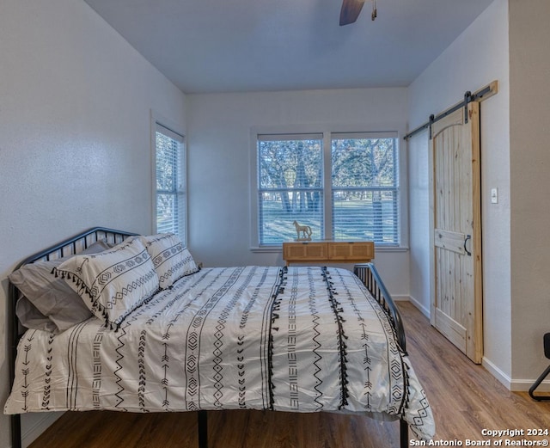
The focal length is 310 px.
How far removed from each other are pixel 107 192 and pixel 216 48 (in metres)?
1.65

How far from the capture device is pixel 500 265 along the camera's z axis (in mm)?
2291

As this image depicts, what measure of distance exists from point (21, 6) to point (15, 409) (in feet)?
7.08

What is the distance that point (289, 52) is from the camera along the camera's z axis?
303 cm

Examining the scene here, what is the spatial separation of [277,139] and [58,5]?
263 centimetres

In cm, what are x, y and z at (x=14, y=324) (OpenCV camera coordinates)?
(-139, 54, 168)

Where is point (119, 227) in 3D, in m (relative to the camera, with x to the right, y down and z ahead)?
(-1.34, 0.03, 2.70)

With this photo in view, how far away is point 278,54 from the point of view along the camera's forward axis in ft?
10.1

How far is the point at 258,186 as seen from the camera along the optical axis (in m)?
4.30

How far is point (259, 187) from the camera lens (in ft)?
14.1

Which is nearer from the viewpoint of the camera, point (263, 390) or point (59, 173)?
point (263, 390)

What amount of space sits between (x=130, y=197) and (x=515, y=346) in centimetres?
327

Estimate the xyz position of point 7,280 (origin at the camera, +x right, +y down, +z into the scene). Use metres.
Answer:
(-1.43, 0.30, 1.67)

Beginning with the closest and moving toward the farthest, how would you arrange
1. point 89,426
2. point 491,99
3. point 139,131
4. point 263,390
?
point 263,390, point 89,426, point 491,99, point 139,131

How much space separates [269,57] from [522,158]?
236cm

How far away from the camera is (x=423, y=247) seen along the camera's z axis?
12.2 feet

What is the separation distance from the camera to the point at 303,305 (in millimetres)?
1846

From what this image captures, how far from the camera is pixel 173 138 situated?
3.83m

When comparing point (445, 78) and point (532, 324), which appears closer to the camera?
point (532, 324)

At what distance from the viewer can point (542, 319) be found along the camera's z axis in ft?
7.11

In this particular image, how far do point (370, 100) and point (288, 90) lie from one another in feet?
3.57

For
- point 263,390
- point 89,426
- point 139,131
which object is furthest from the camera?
point 139,131
